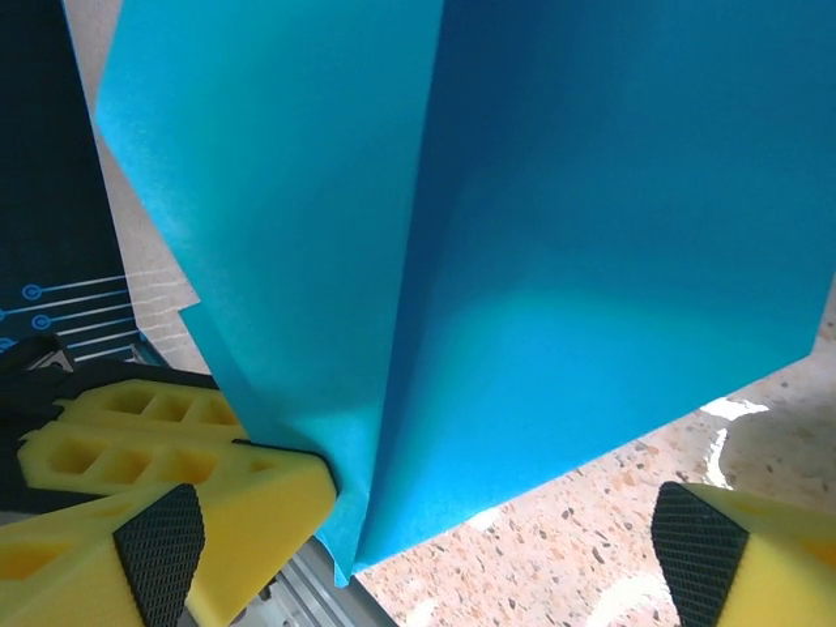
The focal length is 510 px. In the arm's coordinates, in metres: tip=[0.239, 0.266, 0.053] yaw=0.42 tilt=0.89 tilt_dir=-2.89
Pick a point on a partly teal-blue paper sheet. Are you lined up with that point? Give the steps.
Partly teal-blue paper sheet: at (483, 238)
Where the gripper would land if it went straight down: (531, 449)
Error right in the image: about -0.006 m
Error up in the image: about 0.046 m
Image right, in the arm's axes = (cos(yaw), sin(yaw)) = (cos(0.42), sin(0.42)) = (0.913, 0.408)
Image up, in the arm's axes = (-sin(yaw), cos(yaw)) = (-0.408, 0.913)
Move = error right * image right + error up * image up = -0.006 * (0.913, 0.408) + 0.046 * (-0.408, 0.913) = (-0.024, 0.040) m
Target = tip + move = (0.239, 0.266) + (-0.024, 0.040) = (0.215, 0.306) m
Distance to move = sqrt((-0.024)^2 + 0.040^2) = 0.047 m
Lined up (within 0.02 m)? 0.047 >= 0.02, so no
